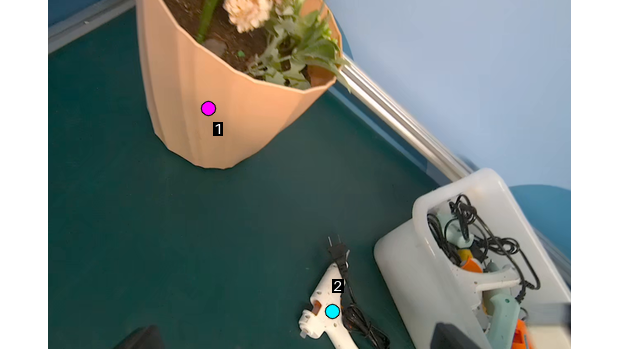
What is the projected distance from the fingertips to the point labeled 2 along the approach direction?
Roughly 6.6 in.
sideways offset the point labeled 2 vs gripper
From here, 1.6 in to the right.
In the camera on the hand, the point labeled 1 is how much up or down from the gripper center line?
I'd say 1.0 in up.
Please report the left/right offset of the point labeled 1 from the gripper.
I'd say 3.0 in to the left.
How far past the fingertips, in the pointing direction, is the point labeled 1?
6.6 in from the fingertips.
